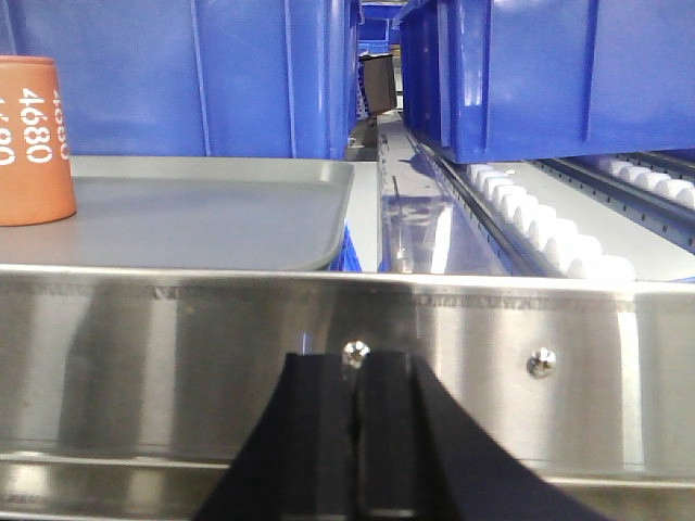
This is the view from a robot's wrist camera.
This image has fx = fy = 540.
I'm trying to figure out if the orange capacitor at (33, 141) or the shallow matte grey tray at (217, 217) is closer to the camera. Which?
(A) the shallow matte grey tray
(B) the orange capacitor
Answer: (B) the orange capacitor
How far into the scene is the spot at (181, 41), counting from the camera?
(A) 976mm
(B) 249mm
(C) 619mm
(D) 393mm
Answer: (D) 393mm
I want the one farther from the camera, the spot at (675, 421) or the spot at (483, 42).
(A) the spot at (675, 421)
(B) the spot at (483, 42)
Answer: (B) the spot at (483, 42)
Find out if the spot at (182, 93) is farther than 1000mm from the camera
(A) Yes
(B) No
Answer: (B) No
